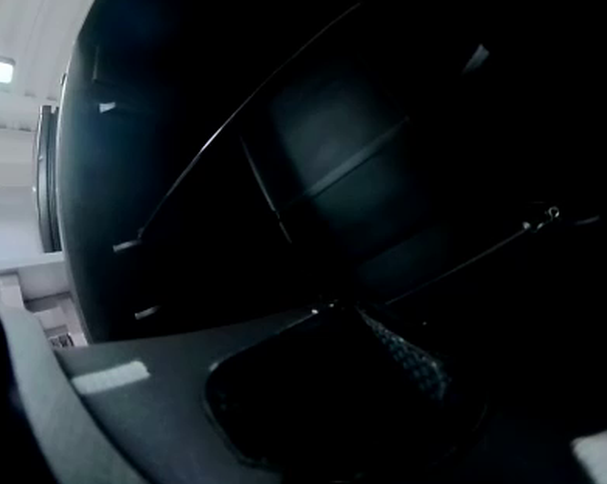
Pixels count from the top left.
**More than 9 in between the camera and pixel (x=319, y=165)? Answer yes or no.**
Yes

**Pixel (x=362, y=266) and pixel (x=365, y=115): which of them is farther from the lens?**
Pixel (x=362, y=266)

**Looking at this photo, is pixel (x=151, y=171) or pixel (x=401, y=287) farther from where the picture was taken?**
Pixel (x=401, y=287)

